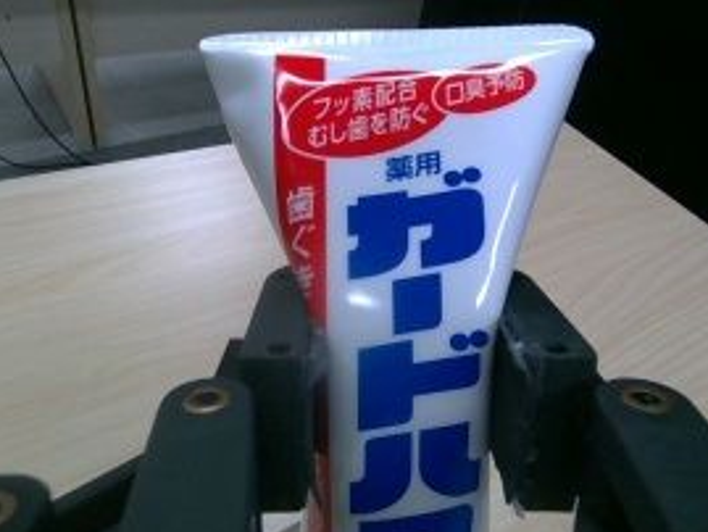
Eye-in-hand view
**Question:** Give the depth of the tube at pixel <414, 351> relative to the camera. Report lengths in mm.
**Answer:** 85 millimetres

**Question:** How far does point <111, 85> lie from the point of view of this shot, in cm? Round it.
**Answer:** 141 centimetres

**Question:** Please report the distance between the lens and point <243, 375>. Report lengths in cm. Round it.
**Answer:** 7 centimetres

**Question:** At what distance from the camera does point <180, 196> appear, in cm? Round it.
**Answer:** 39 centimetres

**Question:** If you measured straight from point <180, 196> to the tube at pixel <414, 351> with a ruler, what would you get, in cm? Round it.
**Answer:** 34 centimetres

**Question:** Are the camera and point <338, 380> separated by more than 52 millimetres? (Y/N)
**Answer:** Y

